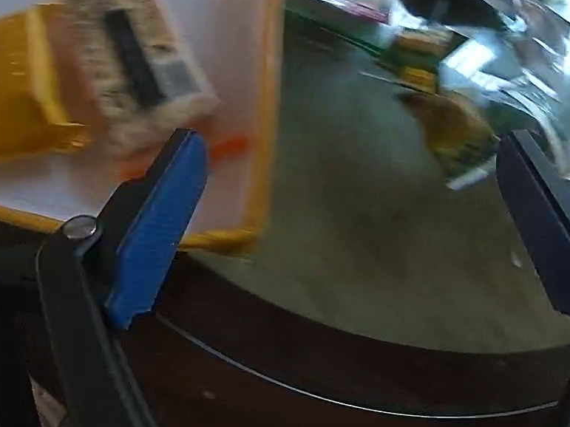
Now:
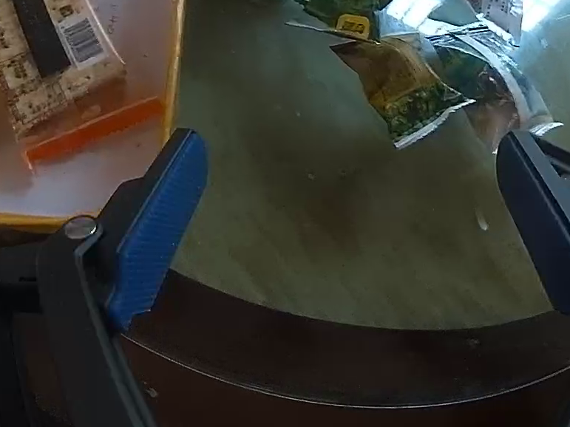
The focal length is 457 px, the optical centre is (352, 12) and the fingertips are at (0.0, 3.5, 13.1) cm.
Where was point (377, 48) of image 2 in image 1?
[436, 99]
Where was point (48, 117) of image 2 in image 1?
[145, 146]
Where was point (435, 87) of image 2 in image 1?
[486, 136]
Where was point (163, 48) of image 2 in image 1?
[253, 90]
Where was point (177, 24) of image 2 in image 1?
[268, 70]
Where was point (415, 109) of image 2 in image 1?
[467, 155]
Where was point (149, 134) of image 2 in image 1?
[236, 166]
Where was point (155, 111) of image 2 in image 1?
[242, 147]
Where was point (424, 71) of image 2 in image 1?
[477, 121]
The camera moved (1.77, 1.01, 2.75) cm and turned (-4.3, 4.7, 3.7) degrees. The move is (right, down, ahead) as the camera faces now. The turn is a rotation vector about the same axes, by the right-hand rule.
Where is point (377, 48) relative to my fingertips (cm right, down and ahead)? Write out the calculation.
In image 1: (436, 99)
Lens distortion: too large to triangulate
Estimated depth ≈ 23.4 cm
Right of the camera = (x − centre x) × depth / focal length = (377 − 352) × 23.4 / 457 = 1.3 cm
Down from the camera = (y − centre y) × depth / focal length = (48 − 12) × 23.4 / 457 = 1.8 cm
Offset = (right, down, depth) − fingertips = (1.3, 1.8, 23.4) − (0.0, 3.5, 13.1) = (1.3, -1.7, 10.3) cm
Is that point where the fingertips would close? no
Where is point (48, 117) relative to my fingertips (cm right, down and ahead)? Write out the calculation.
In image 1: (145, 146)
Lens distortion: too large to triangulate
Estimated depth ≈ 14.6 cm
Right of the camera ≈ -11.8 cm
Down from the camera ≈ 4.1 cm
Offset = (right, down, depth) − fingertips = (-11.8, 4.1, 14.6) − (0.0, 3.5, 13.1) = (-11.8, 0.6, 1.5) cm
Is that point where the fingertips would close? no
